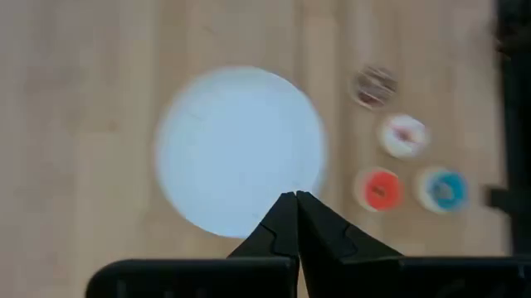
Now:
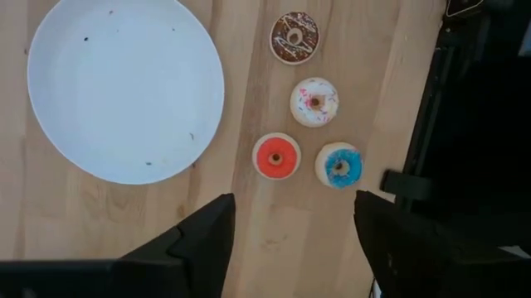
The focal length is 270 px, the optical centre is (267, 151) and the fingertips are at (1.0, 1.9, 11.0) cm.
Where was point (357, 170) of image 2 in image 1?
[462, 192]
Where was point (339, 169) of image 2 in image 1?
[442, 192]
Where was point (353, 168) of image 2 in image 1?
[457, 190]
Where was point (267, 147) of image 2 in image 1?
[369, 184]
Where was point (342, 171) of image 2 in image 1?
[447, 194]
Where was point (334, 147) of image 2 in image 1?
[430, 172]
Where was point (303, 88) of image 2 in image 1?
[391, 124]
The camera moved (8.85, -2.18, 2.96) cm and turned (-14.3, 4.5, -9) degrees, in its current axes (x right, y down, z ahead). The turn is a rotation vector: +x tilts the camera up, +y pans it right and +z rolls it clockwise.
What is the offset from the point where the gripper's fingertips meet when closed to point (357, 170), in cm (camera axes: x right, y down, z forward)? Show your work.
In image 1: (462, 192)
Lens distortion: small
Corrected for the turn = (462, 192) rotated by (14.3, -4.5, 9) degrees = (425, 151)
Shift in x = 425 − 357 = 68 px
Pixels from centre = 425 − 267 = 158 px
Depth = (focal length × move right − pixels from centre × move ahead) ÷ shift = (270 × 8.85 − 158 × 2.96) ÷ 68 = (2389.5 − 467.68) ÷ 68 = 1921.82 ÷ 68 = 28.3 cm
Right of the camera = (x − centre x) × depth ÷ focal length = (357 − 267) × 28.3 ÷ 270 = 9.4 cm
Down from the camera = (y − centre y) × depth ÷ focal length = (170 − 151) × 28.3 ÷ 270 = 2.0 cm
Offset = (right, down, depth) − fingertips = (9.4, 2.0, 28.3) − (1.0, 1.9, 11.0) = (8.4, 0.1, 17.3) cm
Is that point where the fingertips would close? no
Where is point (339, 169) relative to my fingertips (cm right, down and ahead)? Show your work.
In image 1: (442, 192)
Lens distortion: small
Corrected for the turn = (442, 192) rotated by (14.3, -4.5, 9) degrees = (408, 148)
Shift in x = 408 − 339 = 69 px
Pixels from centre = 408 − 267 = 141 px
Depth = (focal length × move right − pixels from centre × move ahead) ÷ shift = (270 × 8.85 − 141 × 2.96) ÷ 69 = (2389.5 − 417.36) ÷ 69 = 1972.14 ÷ 69 = 28.6 cm
Right of the camera = (x − centre x) × depth ÷ focal length = (339 − 267) × 28.6 ÷ 270 = 7.6 cm
Down from the camera = (y − centre y) × depth ÷ focal length = (169 − 151) × 28.6 ÷ 270 = 1.9 cm
Offset = (right, down, depth) − fingertips = (7.6, 1.9, 28.6) − (1.0, 1.9, 11.0) = (6.6, 0.0, 17.6) cm
Is that point where the fingertips would close? no
